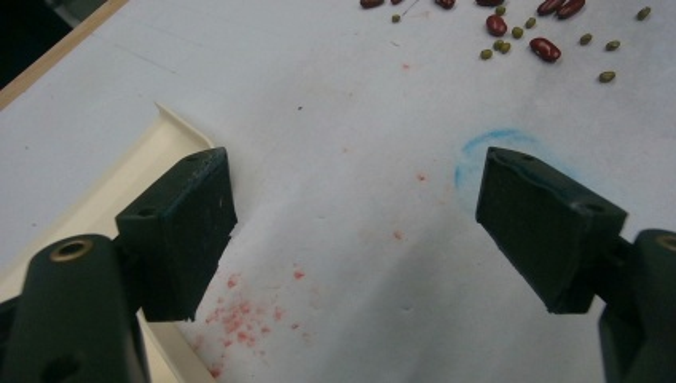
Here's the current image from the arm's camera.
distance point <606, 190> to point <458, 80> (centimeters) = 8.3
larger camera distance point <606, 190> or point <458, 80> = point <458, 80>
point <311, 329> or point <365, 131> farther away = point <365, 131>
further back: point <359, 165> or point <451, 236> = point <359, 165>
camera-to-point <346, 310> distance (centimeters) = 13.7
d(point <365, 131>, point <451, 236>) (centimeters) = 7.0
